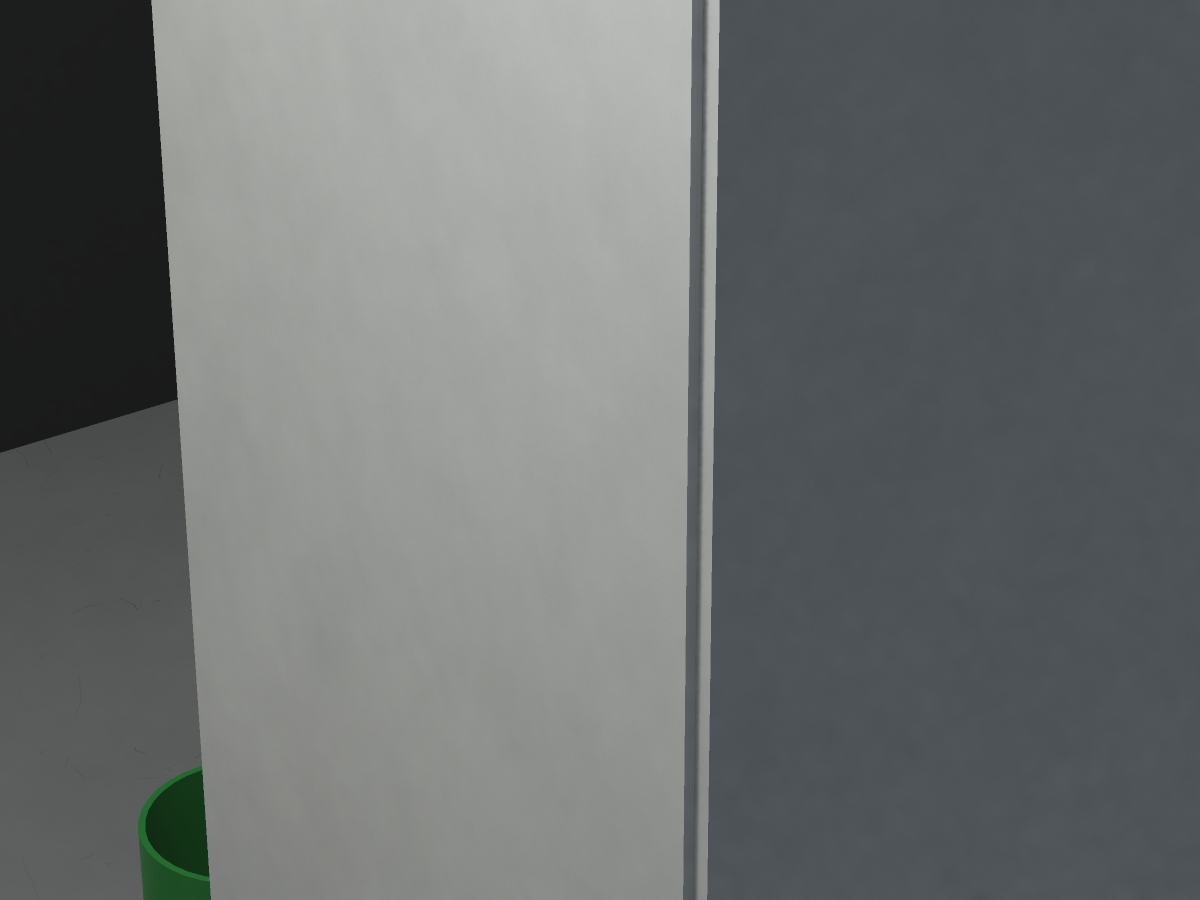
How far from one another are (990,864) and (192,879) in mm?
478

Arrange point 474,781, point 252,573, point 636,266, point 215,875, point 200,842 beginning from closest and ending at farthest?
point 636,266
point 474,781
point 252,573
point 215,875
point 200,842

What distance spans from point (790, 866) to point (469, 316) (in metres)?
0.193

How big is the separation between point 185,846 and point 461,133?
1.967 feet

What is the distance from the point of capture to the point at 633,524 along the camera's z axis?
3.653ft

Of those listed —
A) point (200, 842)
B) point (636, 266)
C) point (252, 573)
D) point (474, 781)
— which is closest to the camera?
point (636, 266)

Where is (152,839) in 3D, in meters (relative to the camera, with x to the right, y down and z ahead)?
(-0.190, 0.166, 1.635)

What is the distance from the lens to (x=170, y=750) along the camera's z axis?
1826 mm

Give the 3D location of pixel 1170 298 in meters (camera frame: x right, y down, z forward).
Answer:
(0.169, -0.045, 1.138)

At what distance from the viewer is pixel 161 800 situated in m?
1.637

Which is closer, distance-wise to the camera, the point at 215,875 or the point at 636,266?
the point at 636,266

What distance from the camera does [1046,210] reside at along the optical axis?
109.5cm

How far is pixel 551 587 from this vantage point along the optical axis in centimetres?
117.2

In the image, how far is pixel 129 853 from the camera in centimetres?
175.4

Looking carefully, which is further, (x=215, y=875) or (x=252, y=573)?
(x=215, y=875)

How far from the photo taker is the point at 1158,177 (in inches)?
43.83

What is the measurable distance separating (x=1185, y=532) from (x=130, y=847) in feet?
2.336

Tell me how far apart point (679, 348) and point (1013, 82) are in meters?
0.119

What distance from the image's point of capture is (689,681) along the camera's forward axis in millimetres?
1112

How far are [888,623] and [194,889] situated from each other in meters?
0.533

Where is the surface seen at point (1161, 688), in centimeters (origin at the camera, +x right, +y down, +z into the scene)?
(17.7, 7.5, 121.3)

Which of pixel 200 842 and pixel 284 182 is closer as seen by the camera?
pixel 284 182

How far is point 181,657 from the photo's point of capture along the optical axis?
1895 millimetres
